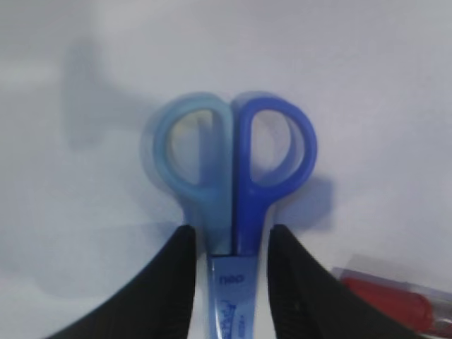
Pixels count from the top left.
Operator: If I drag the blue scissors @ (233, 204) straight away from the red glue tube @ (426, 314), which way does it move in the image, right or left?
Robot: left
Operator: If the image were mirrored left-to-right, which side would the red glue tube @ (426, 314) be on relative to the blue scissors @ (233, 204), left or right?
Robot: left
